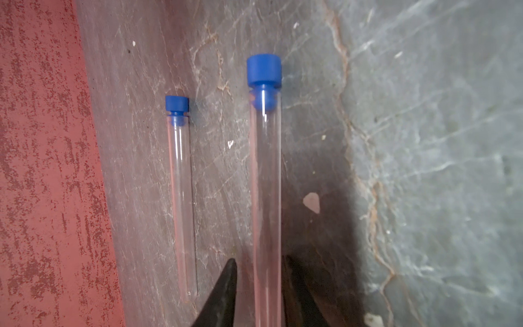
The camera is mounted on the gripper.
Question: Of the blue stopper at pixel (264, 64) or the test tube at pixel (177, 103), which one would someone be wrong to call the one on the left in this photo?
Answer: the blue stopper

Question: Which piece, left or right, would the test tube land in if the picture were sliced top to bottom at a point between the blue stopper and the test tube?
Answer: left

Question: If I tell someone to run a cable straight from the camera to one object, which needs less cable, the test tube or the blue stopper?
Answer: the blue stopper

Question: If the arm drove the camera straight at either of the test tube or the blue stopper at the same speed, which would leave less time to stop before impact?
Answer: the blue stopper

